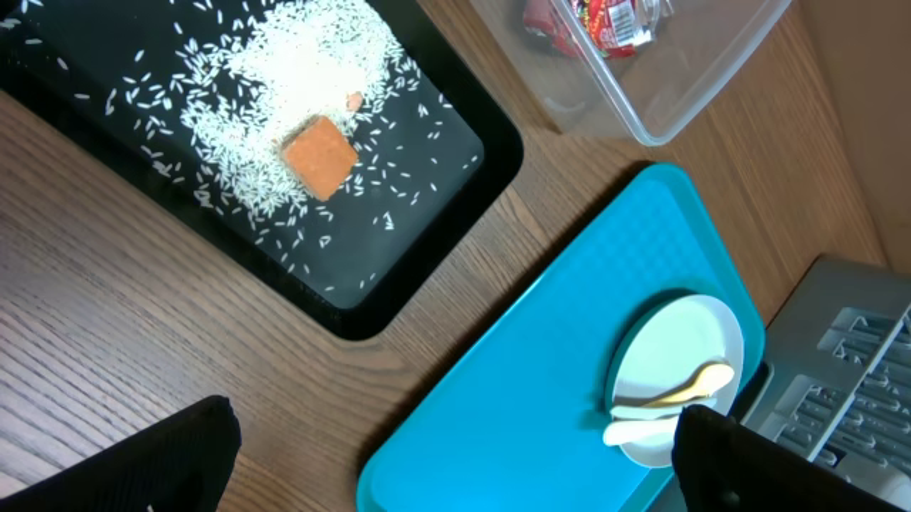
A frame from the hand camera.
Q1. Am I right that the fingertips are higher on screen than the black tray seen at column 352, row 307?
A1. no

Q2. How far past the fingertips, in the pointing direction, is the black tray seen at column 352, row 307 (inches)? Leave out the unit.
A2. 8.4

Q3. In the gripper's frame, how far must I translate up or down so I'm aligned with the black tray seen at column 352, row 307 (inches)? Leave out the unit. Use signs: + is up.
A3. -4.3

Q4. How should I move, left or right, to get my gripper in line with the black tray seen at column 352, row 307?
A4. left

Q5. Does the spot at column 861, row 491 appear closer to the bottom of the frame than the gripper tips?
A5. yes

